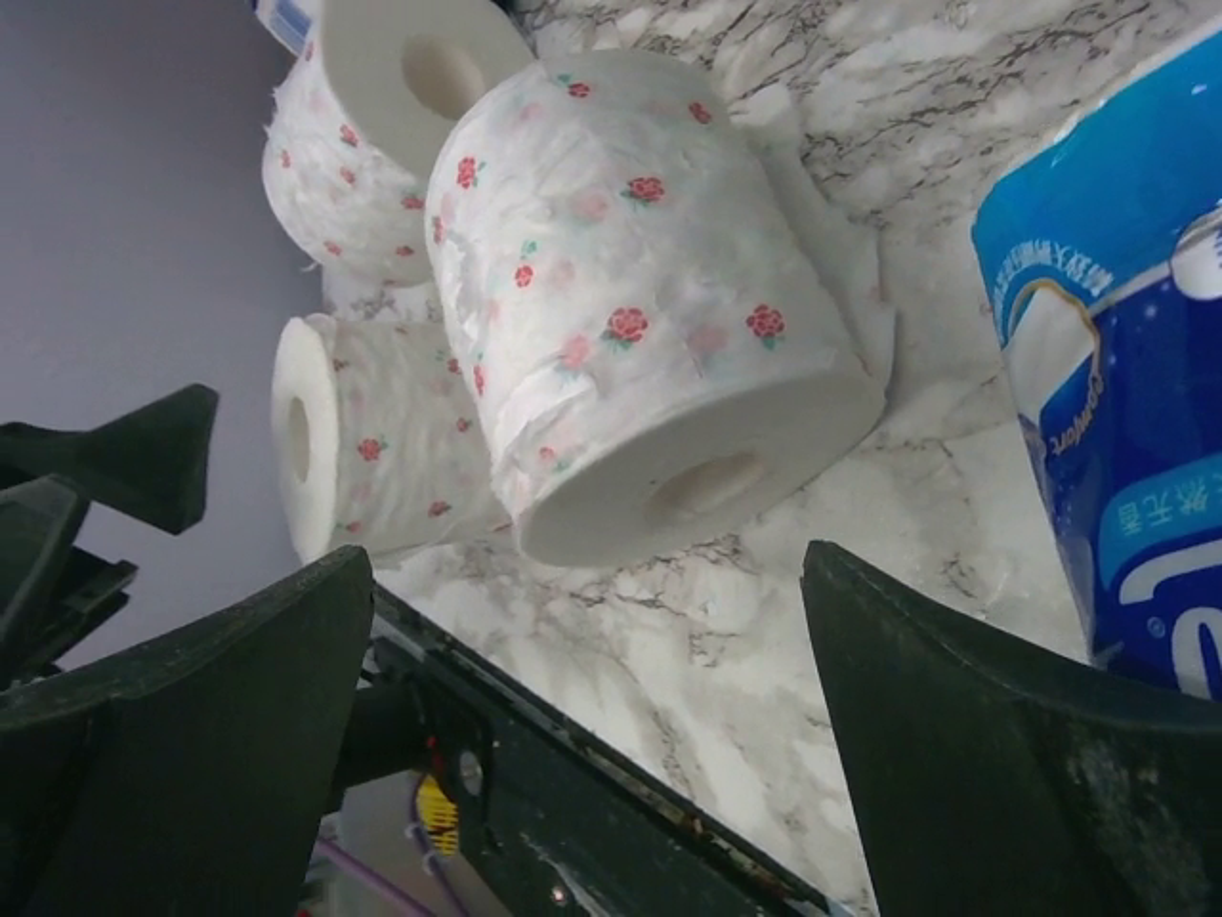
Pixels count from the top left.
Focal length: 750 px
> Told to pick the object farther right in the photo, which should the robot choose: the rose-printed roll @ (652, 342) or the blue pack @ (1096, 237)?
the blue pack
> Sweeping your eyes across the image from left to right, which do you reach first, the rose-printed roll or the blue pack?
the rose-printed roll
> If the camera's view of one object were obstructed by the other after lining them up, which would be doing the obstructing, the rose-printed roll or the blue pack?
the blue pack
